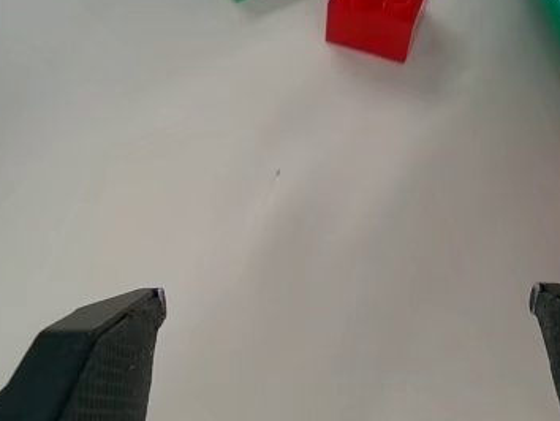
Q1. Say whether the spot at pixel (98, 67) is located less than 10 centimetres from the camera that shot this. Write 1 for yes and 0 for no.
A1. 0

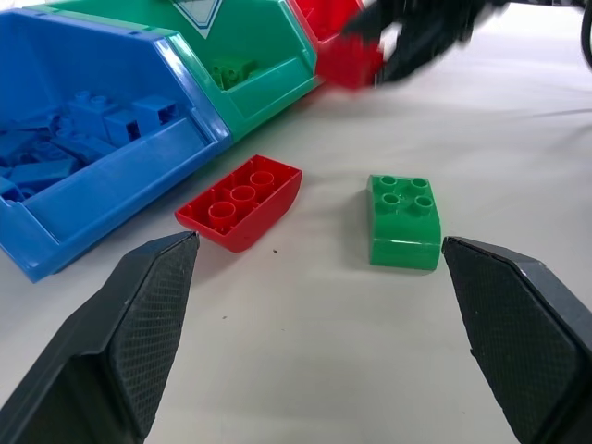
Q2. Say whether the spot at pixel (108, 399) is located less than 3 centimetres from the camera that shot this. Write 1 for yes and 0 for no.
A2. 0

